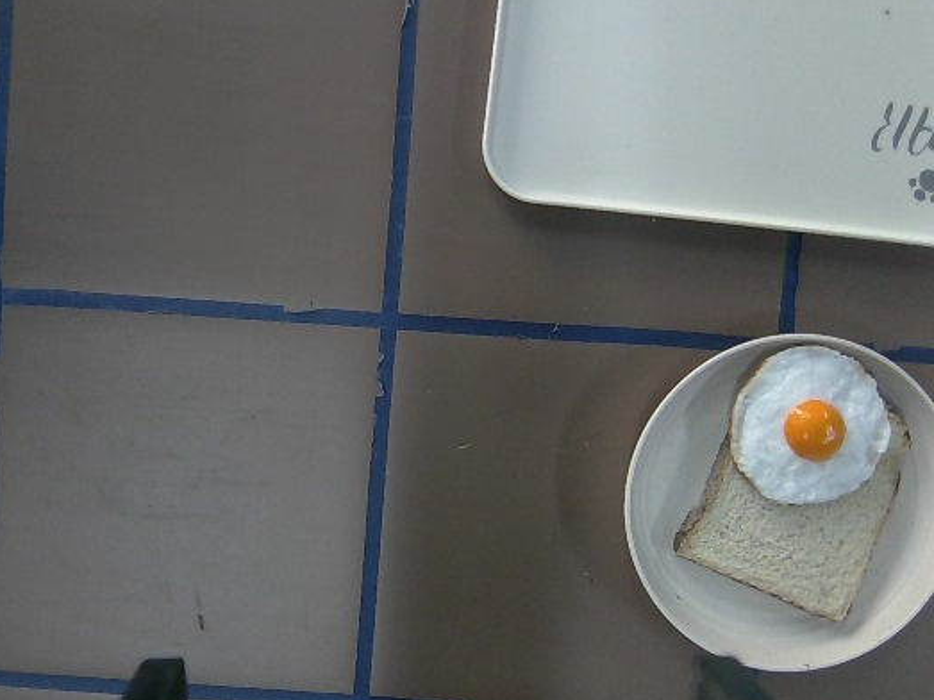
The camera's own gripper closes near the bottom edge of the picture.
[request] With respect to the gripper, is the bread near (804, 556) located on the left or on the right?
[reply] right
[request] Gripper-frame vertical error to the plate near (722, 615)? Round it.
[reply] In the gripper frame, the vertical correction needed to align with the plate near (722, 615) is 0.12 m down.
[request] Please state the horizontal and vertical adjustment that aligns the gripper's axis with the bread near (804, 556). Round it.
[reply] Move the gripper 0.25 m right and 0.08 m down.
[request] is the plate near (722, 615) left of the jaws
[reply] No.
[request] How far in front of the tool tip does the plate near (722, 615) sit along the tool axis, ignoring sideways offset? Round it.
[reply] Close to 0.33 m.
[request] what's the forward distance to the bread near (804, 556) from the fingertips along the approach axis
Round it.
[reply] Still 0.32 m.
